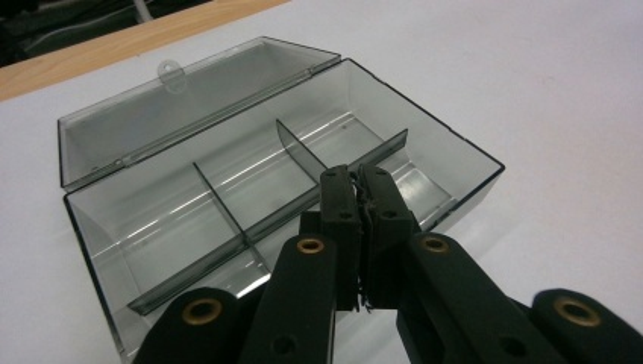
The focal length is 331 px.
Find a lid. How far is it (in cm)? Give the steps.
Location: (188, 102)
Edges: (60, 157), (305, 46)
Size in pixels = √((305 − 60)² + (157 − 46)²) = 269 px
True size ≈ 21.1 cm
Depth = focal length × true size / size in pixels = 331 × 21.1 / 269 = 26.0 cm
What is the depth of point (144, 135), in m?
0.241
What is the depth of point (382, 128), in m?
0.228
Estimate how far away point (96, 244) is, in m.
0.162
